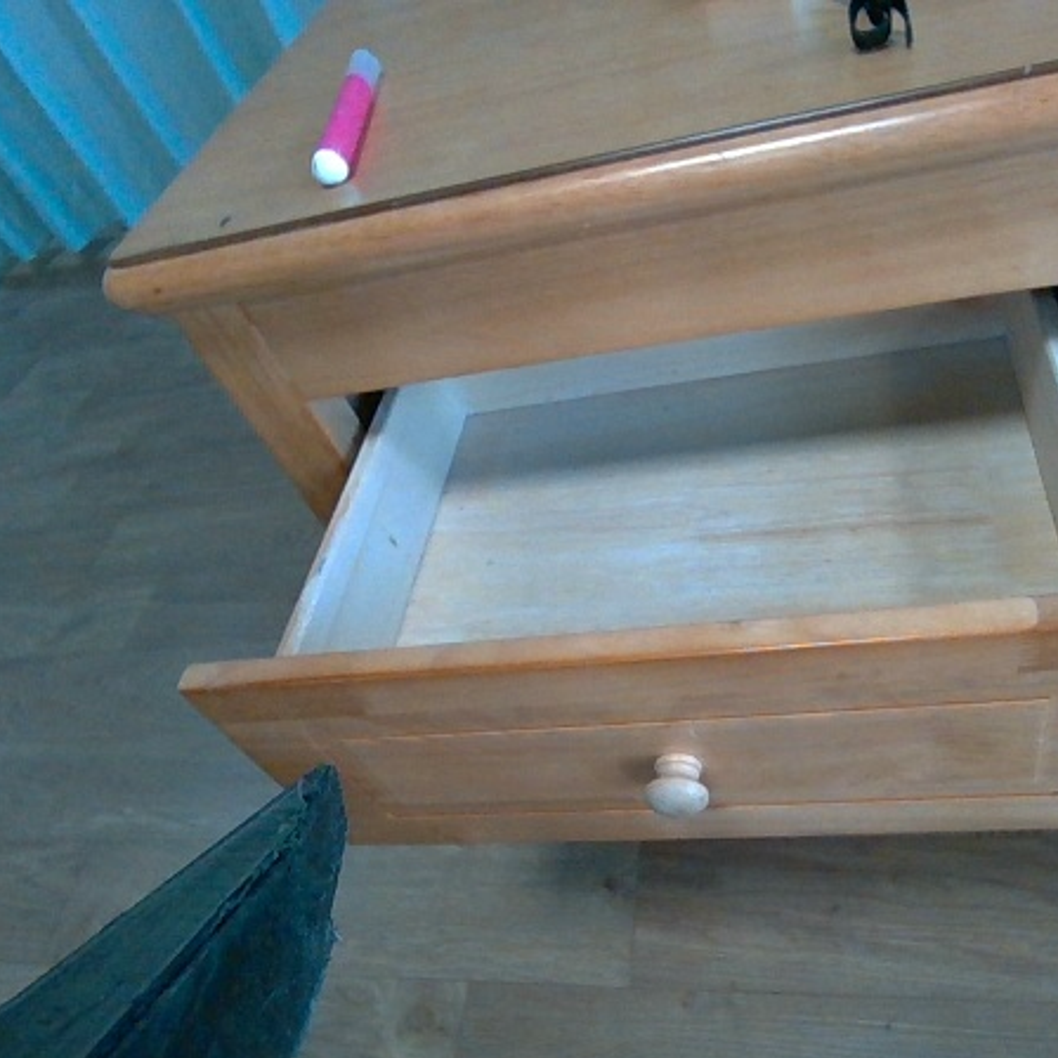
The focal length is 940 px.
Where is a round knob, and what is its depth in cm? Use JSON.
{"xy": [676, 792], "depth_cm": 34.6}
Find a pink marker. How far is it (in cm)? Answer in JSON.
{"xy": [336, 152], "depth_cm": 39.5}
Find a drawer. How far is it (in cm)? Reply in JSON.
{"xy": [818, 572], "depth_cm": 45.5}
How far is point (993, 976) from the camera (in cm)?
58.7
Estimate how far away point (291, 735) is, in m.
0.372
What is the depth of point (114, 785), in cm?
88.2
